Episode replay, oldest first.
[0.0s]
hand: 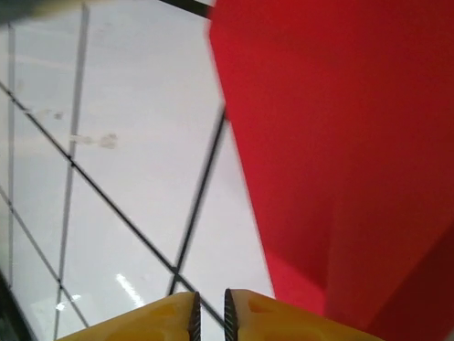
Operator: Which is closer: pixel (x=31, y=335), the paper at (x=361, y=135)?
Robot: The paper at (x=361, y=135) is closest.
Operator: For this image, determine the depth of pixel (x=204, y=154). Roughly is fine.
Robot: 13 cm.
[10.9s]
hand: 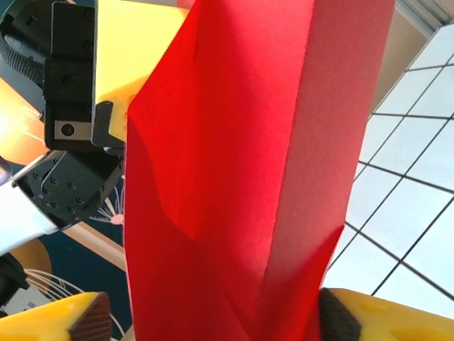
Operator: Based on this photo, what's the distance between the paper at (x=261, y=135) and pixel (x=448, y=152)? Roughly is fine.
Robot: Close to 49 cm.
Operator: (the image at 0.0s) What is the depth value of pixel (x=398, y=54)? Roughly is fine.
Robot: About 8 cm from the camera.
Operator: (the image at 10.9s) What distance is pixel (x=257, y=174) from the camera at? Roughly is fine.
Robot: It's about 7 cm away.
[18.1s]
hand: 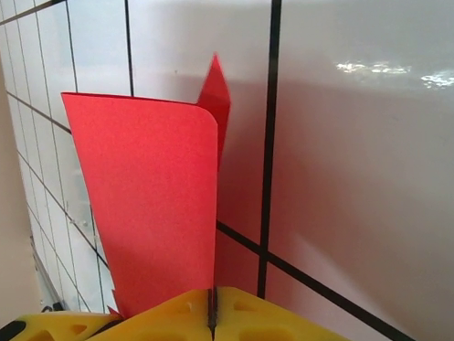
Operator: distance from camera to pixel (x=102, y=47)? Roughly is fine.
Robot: 20 cm.
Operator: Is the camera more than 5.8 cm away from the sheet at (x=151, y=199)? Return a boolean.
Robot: True
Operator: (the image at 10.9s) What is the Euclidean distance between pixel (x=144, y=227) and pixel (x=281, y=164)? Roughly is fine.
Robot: Somewhere around 3 cm.
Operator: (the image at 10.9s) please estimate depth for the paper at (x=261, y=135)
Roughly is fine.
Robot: Its depth is about 7 cm.
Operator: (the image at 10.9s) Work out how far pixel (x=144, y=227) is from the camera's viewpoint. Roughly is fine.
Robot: Somewhere near 8 cm.
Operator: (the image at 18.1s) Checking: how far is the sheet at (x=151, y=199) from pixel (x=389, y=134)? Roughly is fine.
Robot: ~7 cm
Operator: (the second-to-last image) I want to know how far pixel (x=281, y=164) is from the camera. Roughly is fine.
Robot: Maybe 7 cm.
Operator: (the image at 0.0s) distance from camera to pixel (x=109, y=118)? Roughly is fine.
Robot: 17 cm from the camera.
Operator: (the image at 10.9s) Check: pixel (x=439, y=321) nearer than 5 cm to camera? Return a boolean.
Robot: False
